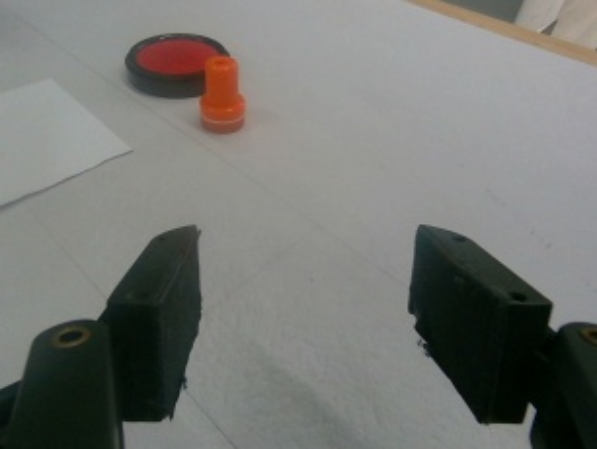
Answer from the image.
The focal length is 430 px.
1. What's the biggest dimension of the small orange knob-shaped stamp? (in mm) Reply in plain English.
close to 39 mm
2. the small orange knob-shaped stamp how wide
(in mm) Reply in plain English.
The small orange knob-shaped stamp: about 21 mm.
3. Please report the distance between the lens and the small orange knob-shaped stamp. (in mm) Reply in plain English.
Around 234 mm.
